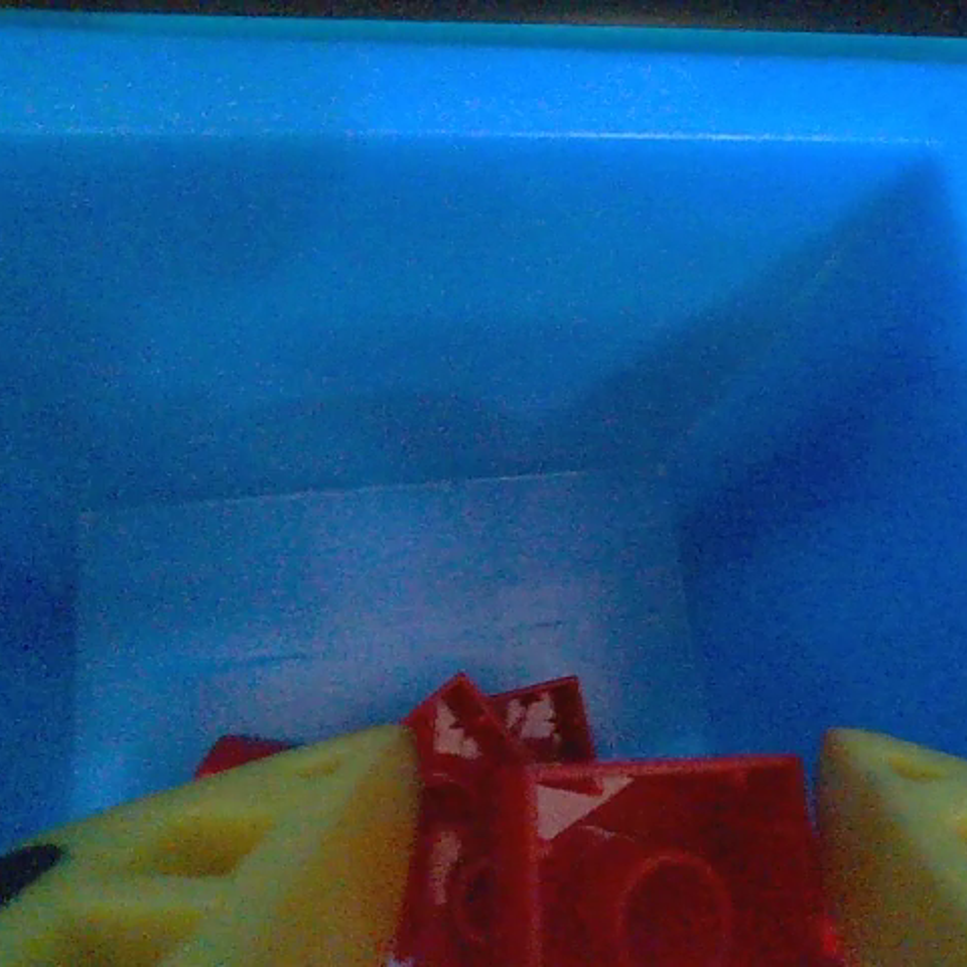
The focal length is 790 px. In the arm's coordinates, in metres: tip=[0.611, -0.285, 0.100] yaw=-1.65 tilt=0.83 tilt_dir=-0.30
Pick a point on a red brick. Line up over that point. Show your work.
Red brick: at (653, 867)
Going straight down, the gripper lands at: (612, 770)
Offset right in the picture ≈ 0.003 m
Offset up in the picture ≈ -0.010 m
Picture right, in the arm's axes = (cos(yaw), sin(yaw)) = (cos(-1.65), sin(-1.65)) = (-0.079, -0.997)
Picture up, in the arm's axes = (-sin(yaw), cos(yaw)) = (0.997, -0.079)
Move = offset right · picture right + offset up · picture up = 0.003 · (-0.079, -0.997) + (-0.010) · (0.997, -0.079) = (-0.010, -0.002) m
Target = tip + move = (0.611, -0.285) + (-0.010, -0.002) = (0.601, -0.287) m
Distance to move = √((-0.010)² + (-0.002)²) = 0.010 m
Lined up before the move (within 0.02 m)? 0.010 < 0.02, so yes
